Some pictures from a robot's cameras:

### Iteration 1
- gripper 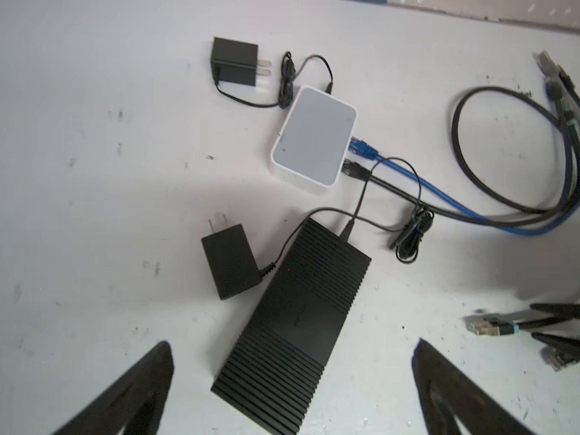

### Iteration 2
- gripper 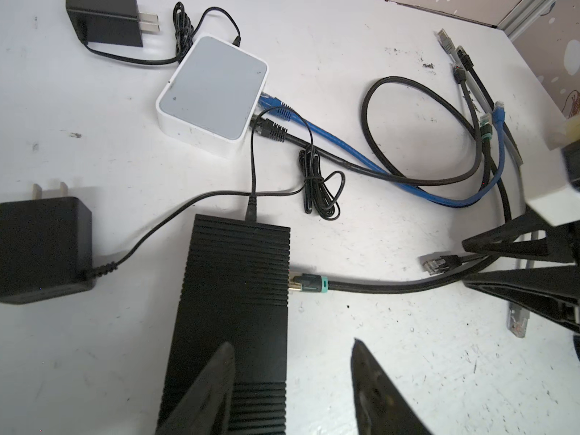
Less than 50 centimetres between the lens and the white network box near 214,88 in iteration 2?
yep
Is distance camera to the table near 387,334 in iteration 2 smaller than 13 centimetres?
nope
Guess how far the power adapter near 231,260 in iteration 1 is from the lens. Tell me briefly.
Estimated at 19.9 centimetres.
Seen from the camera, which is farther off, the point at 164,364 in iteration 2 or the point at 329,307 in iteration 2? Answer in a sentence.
The point at 329,307 in iteration 2, it's more distant.
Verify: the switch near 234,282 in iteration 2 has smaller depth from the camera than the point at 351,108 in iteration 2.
yep
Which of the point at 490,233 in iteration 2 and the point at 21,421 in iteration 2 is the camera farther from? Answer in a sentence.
It's the point at 490,233 in iteration 2.
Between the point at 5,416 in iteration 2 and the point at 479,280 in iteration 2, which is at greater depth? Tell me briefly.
The point at 479,280 in iteration 2, by depth.
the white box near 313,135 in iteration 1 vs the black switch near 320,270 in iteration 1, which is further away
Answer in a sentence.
That's the white box.
